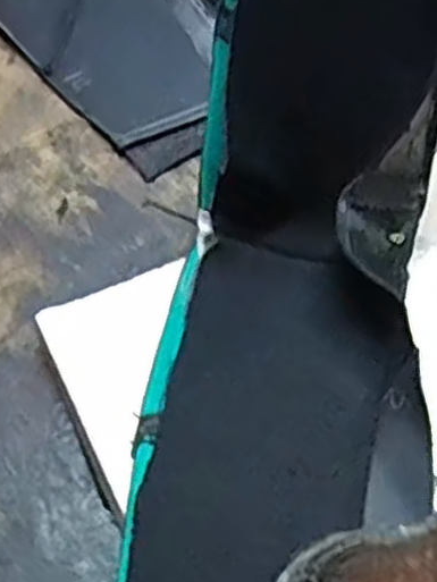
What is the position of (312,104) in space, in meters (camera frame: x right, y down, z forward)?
(0.034, -0.066, 0.300)

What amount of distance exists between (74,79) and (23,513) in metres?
0.21

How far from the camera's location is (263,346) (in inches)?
12.02

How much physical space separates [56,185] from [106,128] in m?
0.04

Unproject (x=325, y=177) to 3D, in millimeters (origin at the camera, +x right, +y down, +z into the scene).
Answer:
(39, -41, 307)

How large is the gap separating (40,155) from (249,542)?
0.689 ft

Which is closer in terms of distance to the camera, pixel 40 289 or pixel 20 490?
pixel 20 490

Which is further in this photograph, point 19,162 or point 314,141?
point 19,162

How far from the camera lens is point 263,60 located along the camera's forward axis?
0.974 feet

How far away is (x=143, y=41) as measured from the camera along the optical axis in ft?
1.35

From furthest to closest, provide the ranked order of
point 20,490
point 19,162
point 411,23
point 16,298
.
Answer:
point 19,162 → point 16,298 → point 20,490 → point 411,23

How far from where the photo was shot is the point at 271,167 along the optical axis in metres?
0.31

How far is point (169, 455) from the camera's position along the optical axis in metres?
0.28

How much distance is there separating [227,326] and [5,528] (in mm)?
108

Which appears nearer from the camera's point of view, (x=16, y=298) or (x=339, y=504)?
(x=339, y=504)

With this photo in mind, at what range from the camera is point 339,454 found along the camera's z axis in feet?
0.96

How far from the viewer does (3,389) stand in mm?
338

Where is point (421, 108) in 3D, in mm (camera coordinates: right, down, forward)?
(71, -64, 292)

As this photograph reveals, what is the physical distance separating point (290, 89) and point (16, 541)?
188mm

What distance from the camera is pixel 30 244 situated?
0.37 m

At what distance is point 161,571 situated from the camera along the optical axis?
0.885 ft

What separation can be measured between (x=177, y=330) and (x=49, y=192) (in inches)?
4.63

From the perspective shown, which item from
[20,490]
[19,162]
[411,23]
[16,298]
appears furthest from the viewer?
[19,162]
